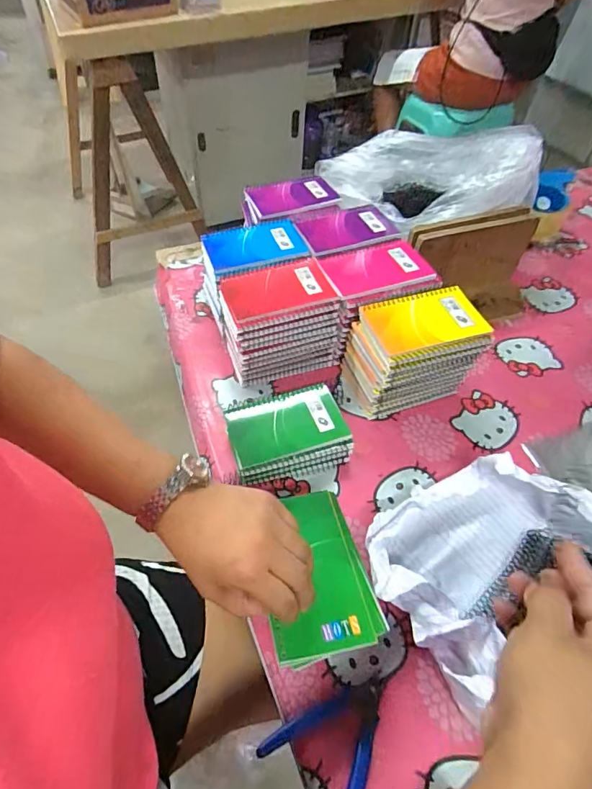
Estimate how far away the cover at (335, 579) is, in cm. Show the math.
Edges: (326, 491), (326, 658)
Actual size: about 14.6 cm
Size in pixels = 658 - 491 = 167 px
Focal length: about 450 px
Distance from the camera = focal length * actual size / size in pixels = 450 * 14.6 / 167 = 39.3 cm
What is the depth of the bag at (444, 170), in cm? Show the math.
Edges: (315, 173), (541, 164)
Actual size: about 34.2 cm
Size in pixels = sqrt((541 - 315)^2 + (173 - 164)^2) = 226 px
Distance from the camera = focal length * actual size / size in pixels = 450 * 34.2 / 226 = 68.1 cm
